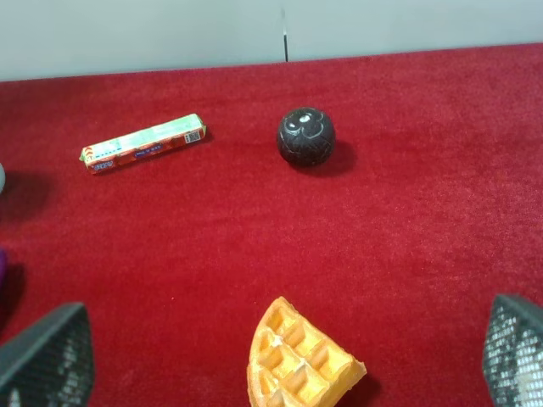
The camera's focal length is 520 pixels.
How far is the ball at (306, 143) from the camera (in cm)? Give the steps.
Physical size ≈ 5.9 cm
Opposite edges: (306, 107), (306, 166)
Apparent size = 166 − 107 = 59 px
Depth = focal length × physical size ÷ apparent size = 520 × 5.9 ÷ 59 = 52.0 cm
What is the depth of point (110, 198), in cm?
52.3
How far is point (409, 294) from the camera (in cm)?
42.6
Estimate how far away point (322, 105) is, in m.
0.596
